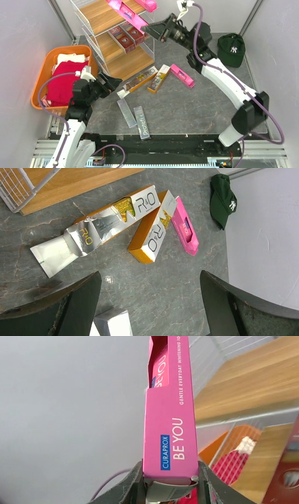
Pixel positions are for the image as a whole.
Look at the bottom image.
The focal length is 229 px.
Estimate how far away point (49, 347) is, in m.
0.605
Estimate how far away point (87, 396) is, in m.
0.666
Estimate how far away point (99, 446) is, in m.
0.720
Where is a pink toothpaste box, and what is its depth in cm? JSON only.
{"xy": [170, 393], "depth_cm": 15.1}
